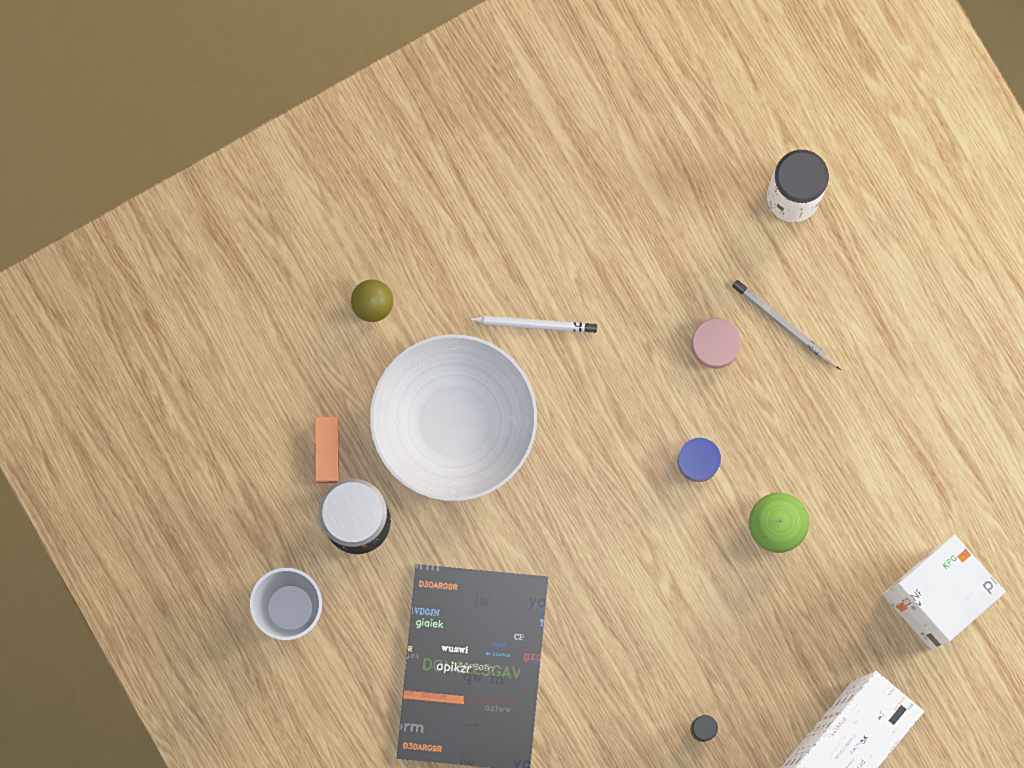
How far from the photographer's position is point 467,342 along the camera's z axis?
3.99m

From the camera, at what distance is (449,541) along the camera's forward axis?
4008mm

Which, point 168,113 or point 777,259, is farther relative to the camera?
point 168,113

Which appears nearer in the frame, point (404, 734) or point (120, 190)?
point (404, 734)

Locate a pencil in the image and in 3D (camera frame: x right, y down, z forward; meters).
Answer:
[783,323], at (0.271, -0.060, 4.021)

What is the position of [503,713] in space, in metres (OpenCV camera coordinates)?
(-0.008, 0.325, 3.978)

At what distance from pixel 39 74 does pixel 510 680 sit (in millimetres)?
1330

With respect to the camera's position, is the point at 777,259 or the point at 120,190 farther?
the point at 120,190

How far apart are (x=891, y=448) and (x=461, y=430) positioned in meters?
0.43

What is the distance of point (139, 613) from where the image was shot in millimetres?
4001

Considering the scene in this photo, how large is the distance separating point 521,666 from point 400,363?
323mm

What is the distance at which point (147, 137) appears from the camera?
495.9 cm

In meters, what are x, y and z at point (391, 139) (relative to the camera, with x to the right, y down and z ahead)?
(-0.121, -0.246, 4.052)

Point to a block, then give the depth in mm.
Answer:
(326, 449), 4000 mm

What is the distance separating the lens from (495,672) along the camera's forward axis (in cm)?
398.2

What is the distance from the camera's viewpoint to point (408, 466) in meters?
3.99

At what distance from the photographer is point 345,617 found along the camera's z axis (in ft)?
13.12

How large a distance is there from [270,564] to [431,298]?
12.23 inches

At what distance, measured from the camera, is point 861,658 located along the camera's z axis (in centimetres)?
399.3
